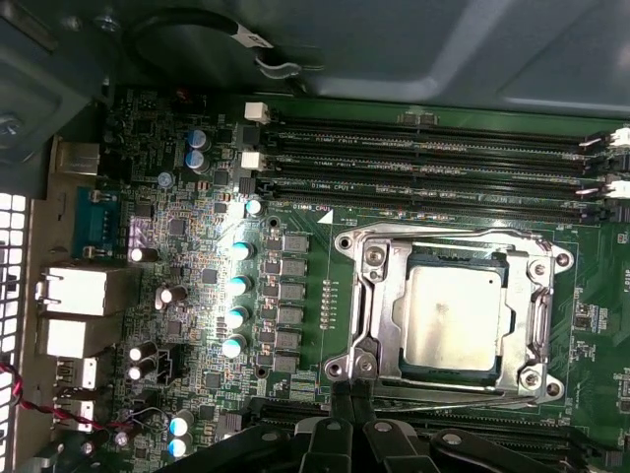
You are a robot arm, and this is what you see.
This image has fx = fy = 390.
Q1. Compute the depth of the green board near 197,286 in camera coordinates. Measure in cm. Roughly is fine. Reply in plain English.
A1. It's 17 cm away.

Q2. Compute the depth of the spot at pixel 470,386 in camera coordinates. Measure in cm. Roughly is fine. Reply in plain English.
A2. It's 16 cm away.

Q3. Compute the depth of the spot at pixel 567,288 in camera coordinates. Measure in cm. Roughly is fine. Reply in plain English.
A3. It's 17 cm away.

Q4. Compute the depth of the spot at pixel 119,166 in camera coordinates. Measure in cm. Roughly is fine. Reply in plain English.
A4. It's 17 cm away.

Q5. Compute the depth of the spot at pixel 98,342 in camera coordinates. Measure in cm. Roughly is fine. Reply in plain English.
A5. It's 16 cm away.

